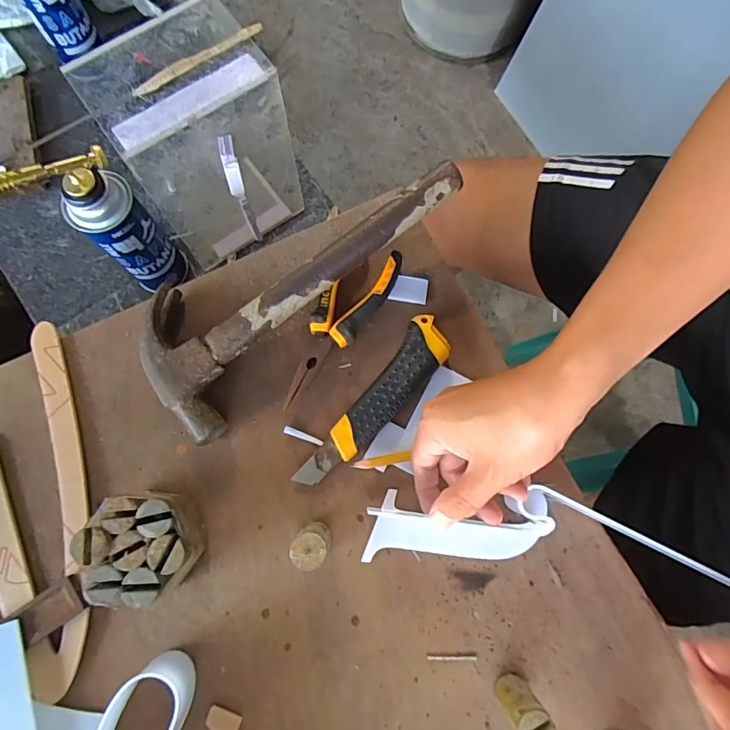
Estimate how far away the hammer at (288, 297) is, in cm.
37.1
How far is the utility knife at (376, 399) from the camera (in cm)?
36.6
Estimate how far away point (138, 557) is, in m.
0.298
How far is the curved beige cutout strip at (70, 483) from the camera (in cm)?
34.9
